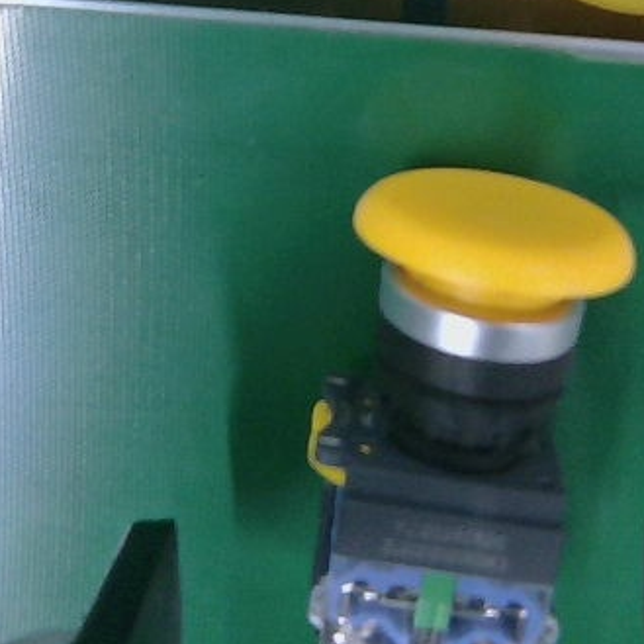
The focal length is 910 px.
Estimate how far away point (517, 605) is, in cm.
13.4
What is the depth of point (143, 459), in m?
0.16
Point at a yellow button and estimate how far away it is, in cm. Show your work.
Location: (496, 245)
Edge pixels: (355, 220), (632, 271)
Size in pixels = sqrt((632 - 355)**2 + (271 - 220)**2) = 282 px
Actual size ~ 4.2 cm
Depth = focal length * actual size / size in pixels = 910 * 4.2 / 282 = 13.6 cm
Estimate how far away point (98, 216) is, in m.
0.15
